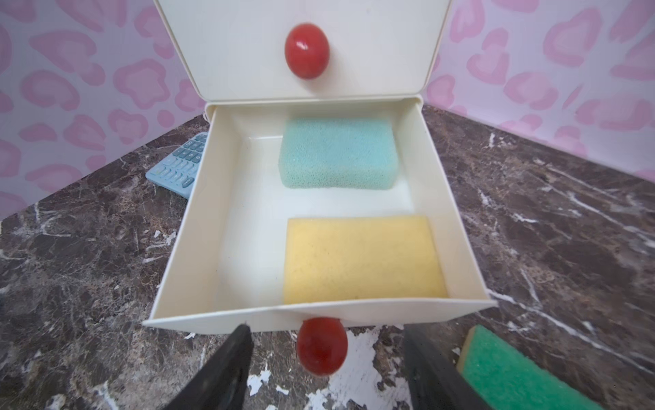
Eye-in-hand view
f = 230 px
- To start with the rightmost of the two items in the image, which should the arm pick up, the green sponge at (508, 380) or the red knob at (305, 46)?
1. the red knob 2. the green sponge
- 2. the green sponge
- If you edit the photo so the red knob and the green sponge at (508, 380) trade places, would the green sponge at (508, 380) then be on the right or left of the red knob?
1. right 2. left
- 2. left
